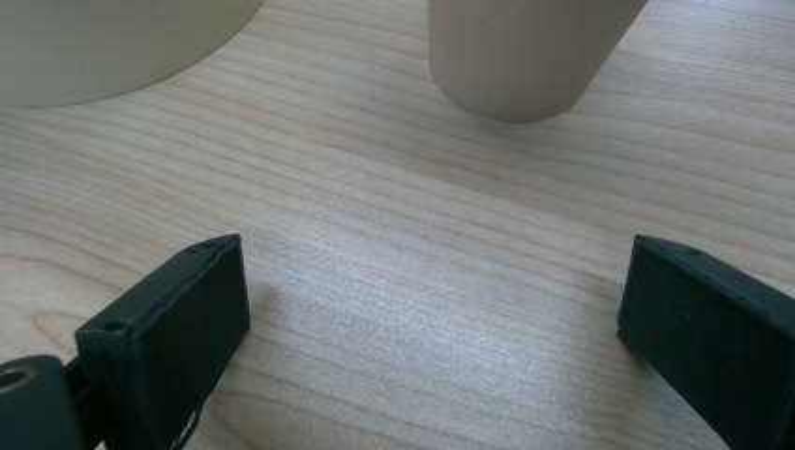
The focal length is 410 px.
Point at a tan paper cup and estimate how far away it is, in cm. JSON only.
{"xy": [520, 51], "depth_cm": 10.1}
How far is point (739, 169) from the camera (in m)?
0.12
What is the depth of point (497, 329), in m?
0.10
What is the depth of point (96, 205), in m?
0.12
